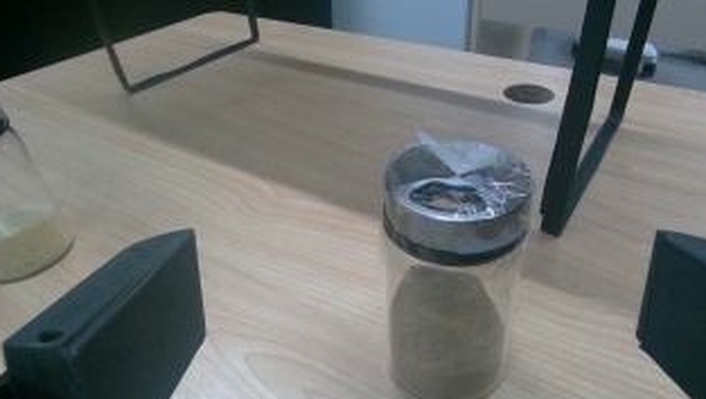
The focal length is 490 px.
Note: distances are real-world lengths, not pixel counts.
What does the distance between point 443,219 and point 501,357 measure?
100 mm

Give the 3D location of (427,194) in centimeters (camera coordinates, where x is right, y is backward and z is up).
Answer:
(3.2, -20.6, 0.2)

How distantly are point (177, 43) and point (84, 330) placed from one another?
2.721 ft

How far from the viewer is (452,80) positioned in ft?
2.032

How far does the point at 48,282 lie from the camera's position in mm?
356

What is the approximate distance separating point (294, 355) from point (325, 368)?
2.2 centimetres

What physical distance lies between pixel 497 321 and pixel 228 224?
235 millimetres

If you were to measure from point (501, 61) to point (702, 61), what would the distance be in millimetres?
1843

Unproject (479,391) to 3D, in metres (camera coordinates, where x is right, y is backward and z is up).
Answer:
(0.066, -0.249, -0.100)

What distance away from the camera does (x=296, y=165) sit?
0.460 metres

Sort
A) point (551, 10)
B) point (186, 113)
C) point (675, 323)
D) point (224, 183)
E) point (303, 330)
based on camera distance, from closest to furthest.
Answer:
1. point (675, 323)
2. point (303, 330)
3. point (224, 183)
4. point (186, 113)
5. point (551, 10)

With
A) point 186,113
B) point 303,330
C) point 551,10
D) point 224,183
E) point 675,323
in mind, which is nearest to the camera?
point 675,323

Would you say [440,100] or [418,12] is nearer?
[440,100]

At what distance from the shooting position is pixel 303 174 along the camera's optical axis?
0.446m

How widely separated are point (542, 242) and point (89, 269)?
33.2cm

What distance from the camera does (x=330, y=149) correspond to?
48.5 cm

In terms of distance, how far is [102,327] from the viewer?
63 mm

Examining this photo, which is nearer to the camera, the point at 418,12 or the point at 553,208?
the point at 553,208

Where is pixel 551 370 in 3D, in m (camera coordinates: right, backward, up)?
(0.111, -0.266, -0.096)

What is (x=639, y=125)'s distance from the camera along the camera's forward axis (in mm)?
493

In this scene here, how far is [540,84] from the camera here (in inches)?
23.41

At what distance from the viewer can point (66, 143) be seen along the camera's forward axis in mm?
534

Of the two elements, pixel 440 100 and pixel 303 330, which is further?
pixel 440 100
